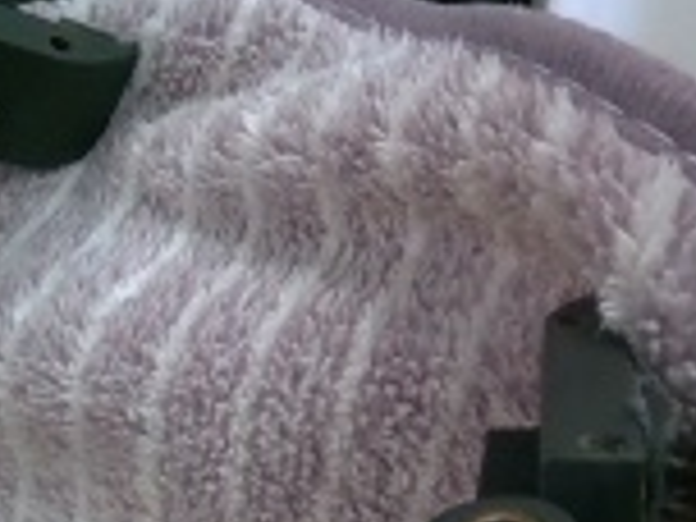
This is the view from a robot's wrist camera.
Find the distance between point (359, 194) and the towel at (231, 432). ~3.8 cm
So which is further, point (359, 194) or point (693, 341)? Point (359, 194)
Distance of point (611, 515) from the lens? ~7.5 cm
